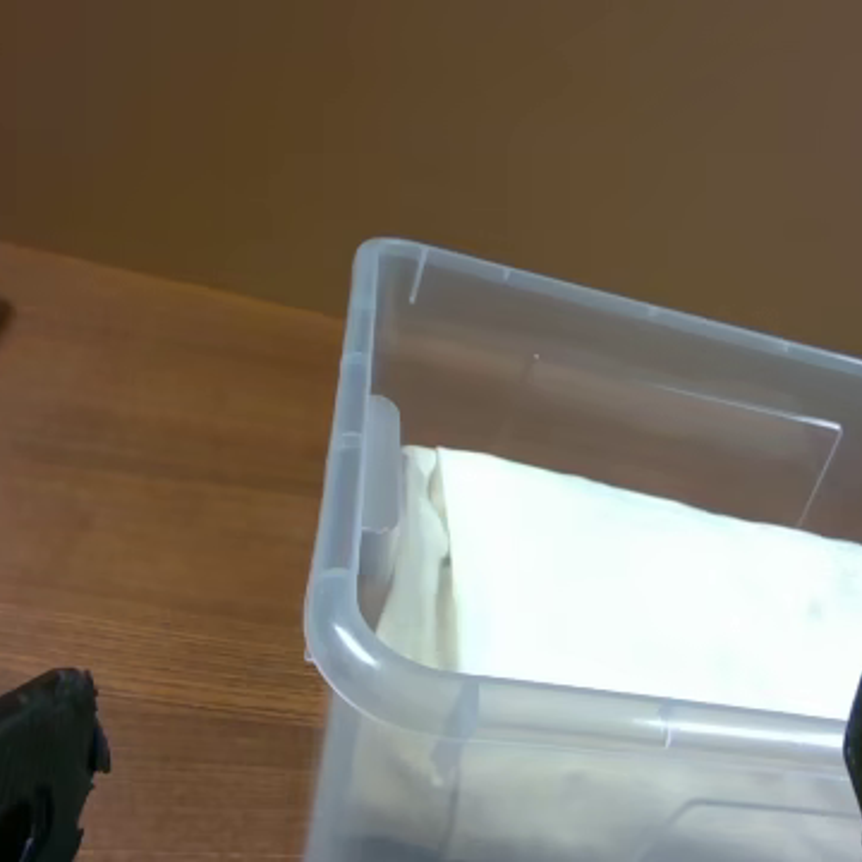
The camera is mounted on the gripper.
Query: Say whether the container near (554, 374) is less than 50 centimetres from the pincer tips.
Result: yes
